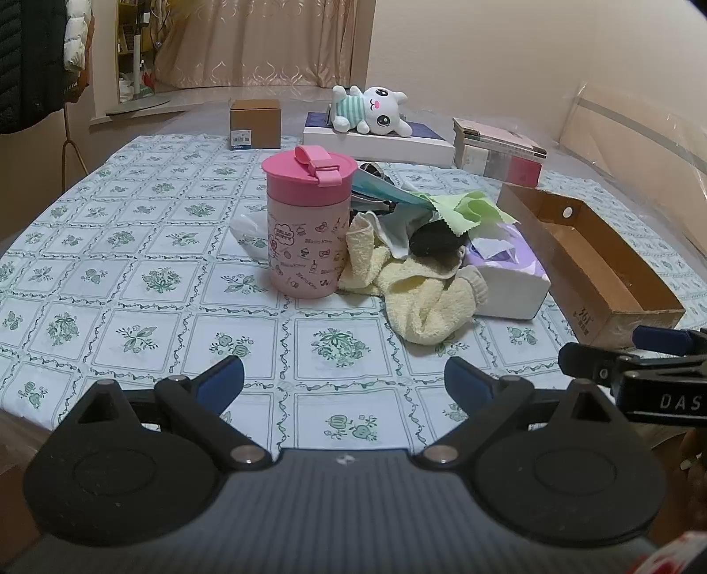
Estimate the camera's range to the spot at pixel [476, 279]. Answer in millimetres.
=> approximately 301 mm
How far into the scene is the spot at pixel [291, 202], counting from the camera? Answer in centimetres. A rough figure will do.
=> approximately 28 cm
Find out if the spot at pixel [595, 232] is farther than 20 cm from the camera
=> yes
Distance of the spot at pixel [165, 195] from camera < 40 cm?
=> no
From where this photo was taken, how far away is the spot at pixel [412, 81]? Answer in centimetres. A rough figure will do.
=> approximately 136 cm
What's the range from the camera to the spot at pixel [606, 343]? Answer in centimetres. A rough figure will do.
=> approximately 30 cm
